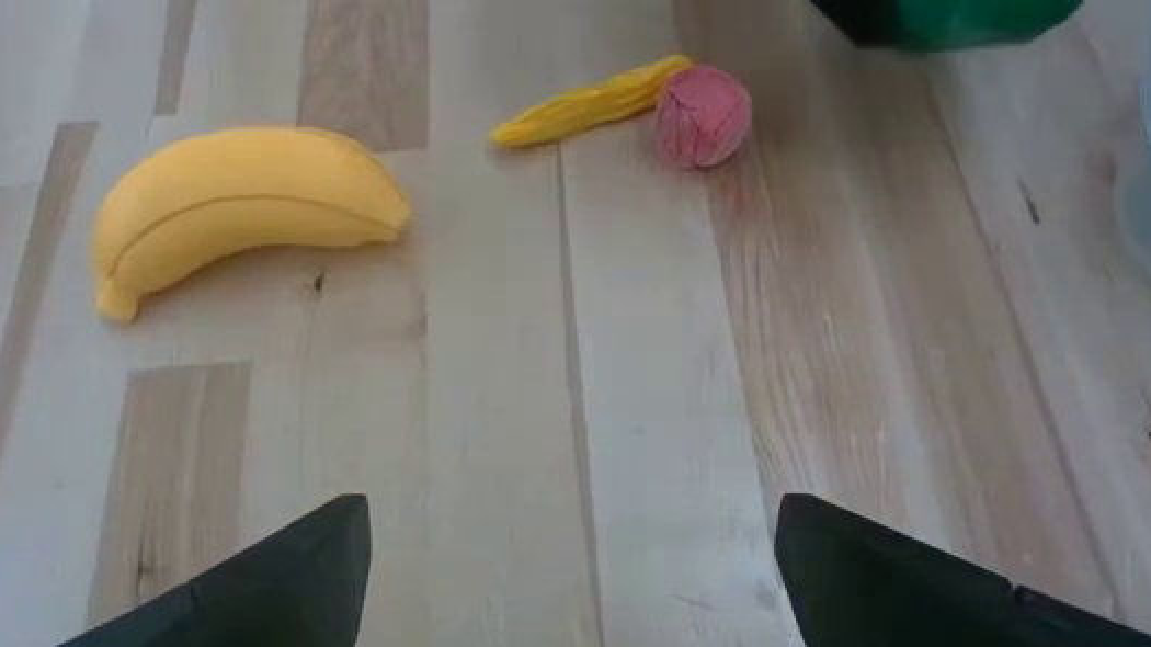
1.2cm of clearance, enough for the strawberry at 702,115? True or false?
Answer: false
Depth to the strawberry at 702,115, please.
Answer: 20.6cm
